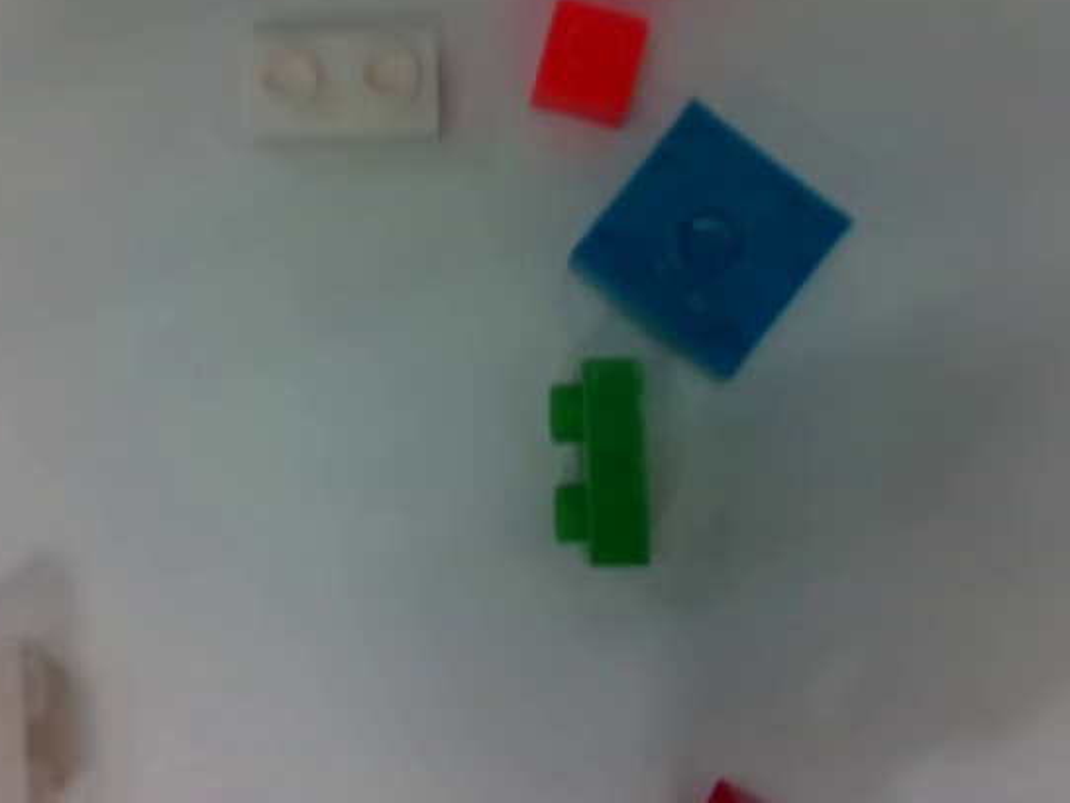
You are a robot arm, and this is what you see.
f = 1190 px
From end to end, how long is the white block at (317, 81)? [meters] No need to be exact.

0.03 m.

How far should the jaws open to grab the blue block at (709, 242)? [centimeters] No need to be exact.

3 cm.

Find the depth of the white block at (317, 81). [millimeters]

192 mm.

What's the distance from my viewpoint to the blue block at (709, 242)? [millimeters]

188 mm.

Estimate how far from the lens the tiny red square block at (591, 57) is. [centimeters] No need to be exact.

19 cm.

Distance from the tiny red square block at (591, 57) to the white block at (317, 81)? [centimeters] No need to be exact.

4 cm.

